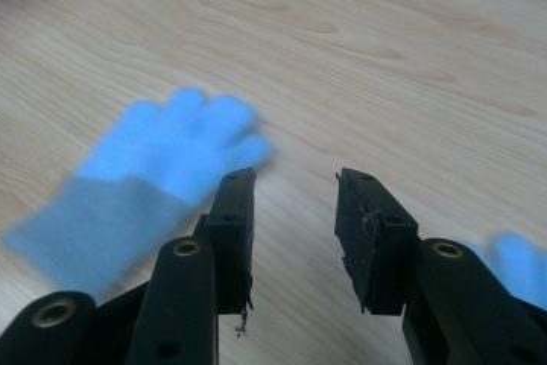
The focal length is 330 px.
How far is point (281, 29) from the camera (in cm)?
23.2
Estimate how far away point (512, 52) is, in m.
0.218
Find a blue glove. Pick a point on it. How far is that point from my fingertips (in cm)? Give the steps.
Where the fingertips would meet: pixel (289, 207), depth ≈ 11.2 cm
Blue glove: pixel (146, 178), depth ≈ 16.0 cm
Forward = object depth − fingertip depth = 16.0 − 11.2 = 4.8 cm
Right of the fingertips ≈ -6.6 cm
Down from the fingertips ≈ -1.0 cm
Straight-line distance = √(forward² + right² + down²) = √(4.8² + (-6.6)² + (-1.0)²) = 8.2 cm
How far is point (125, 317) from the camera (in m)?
0.065
